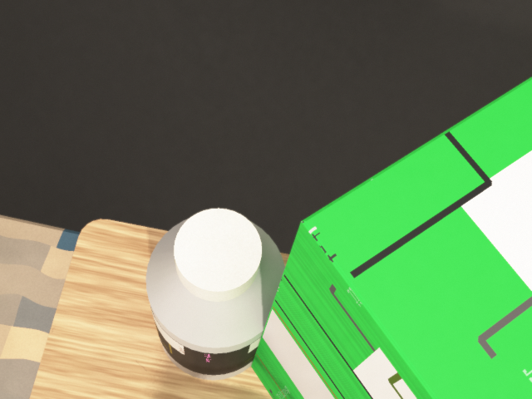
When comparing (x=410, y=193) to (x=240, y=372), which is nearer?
(x=410, y=193)

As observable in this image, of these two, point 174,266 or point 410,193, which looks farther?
point 174,266

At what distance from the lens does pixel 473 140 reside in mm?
170

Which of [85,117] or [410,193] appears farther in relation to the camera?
[85,117]

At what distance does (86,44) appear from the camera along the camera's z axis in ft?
3.885

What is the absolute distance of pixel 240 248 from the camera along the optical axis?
0.784 feet

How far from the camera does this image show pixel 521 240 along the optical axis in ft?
0.525

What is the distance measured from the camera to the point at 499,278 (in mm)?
156

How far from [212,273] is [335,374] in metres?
0.056

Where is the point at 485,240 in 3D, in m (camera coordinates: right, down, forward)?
(0.050, 0.009, 0.159)

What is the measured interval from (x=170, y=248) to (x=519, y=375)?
0.472 ft

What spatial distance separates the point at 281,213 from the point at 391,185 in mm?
928

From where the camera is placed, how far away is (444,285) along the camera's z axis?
0.506ft

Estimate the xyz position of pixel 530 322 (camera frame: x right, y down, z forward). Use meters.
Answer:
(0.058, 0.027, 0.152)

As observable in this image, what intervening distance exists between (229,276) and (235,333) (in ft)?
0.105

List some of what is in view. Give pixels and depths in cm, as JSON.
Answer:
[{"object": "bottle", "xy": [213, 292], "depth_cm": 23.3}]

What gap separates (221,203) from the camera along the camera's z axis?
3.573ft

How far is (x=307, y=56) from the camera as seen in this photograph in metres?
1.210
